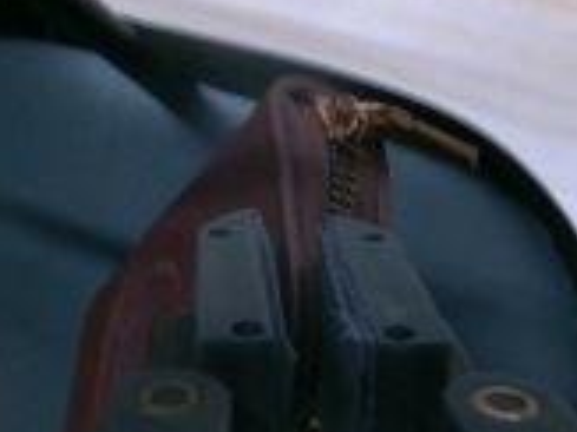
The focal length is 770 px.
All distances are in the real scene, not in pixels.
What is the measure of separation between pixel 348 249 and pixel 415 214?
4.27 inches

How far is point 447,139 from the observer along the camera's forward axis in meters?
0.204

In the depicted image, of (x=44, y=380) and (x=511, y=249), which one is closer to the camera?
(x=511, y=249)

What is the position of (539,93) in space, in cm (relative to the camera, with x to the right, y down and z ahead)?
(6.7, -3.3, 21.5)

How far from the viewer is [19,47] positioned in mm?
267

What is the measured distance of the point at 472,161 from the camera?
20.5cm

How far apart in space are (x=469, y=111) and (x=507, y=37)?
24mm

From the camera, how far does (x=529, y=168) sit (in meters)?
0.210

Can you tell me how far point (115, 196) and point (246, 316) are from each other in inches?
6.42

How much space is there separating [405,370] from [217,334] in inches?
0.78

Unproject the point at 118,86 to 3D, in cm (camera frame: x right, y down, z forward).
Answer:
(-5.6, -4.2, 25.0)

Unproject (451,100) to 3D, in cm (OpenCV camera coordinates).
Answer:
(4.5, -3.2, 22.1)

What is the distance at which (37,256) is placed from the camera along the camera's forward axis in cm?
24.1

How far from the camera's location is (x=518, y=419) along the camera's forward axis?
0.072 meters

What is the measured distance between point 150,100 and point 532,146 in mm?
115

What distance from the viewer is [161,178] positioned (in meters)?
0.235

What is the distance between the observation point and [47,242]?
24.1 cm

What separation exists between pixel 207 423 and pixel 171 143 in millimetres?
177

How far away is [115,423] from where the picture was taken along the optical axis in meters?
0.068
